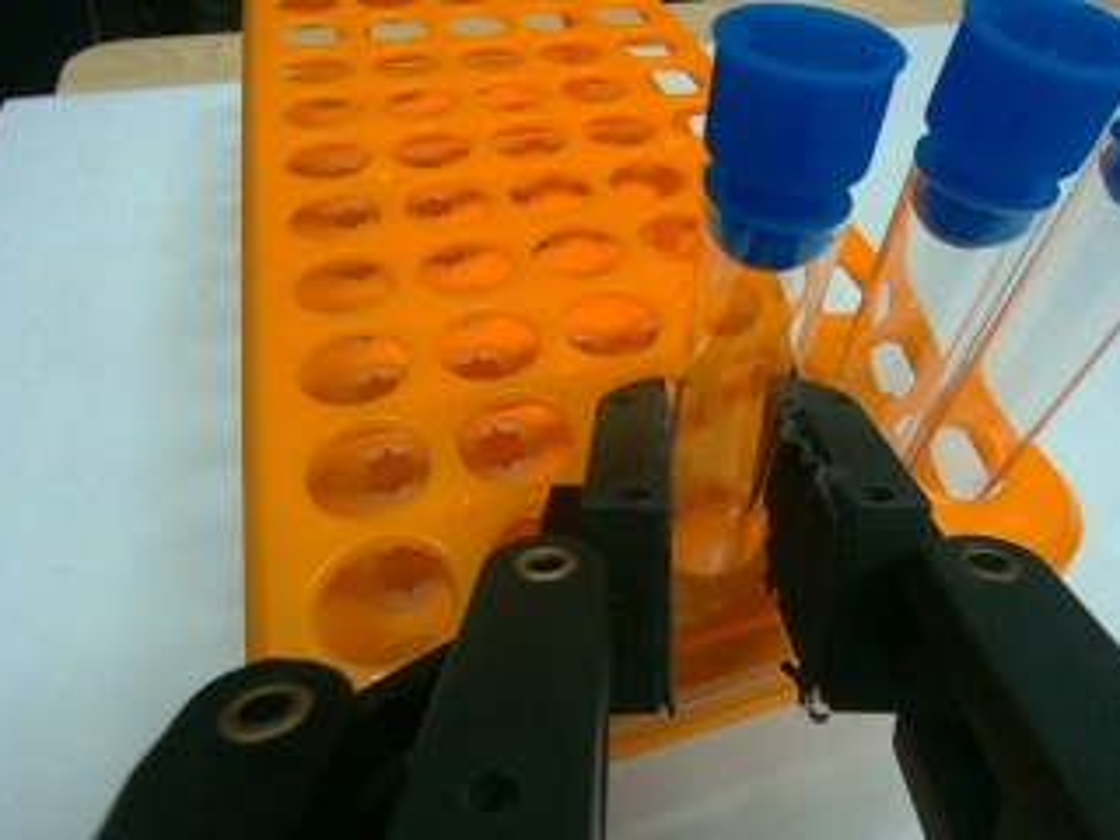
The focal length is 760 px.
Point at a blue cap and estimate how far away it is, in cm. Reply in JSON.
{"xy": [771, 201], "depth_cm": 5.9}
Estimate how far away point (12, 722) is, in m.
0.135
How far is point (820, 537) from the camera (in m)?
0.078
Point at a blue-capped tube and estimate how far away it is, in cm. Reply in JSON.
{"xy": [824, 78], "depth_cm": 5.1}
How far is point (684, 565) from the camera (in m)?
0.096
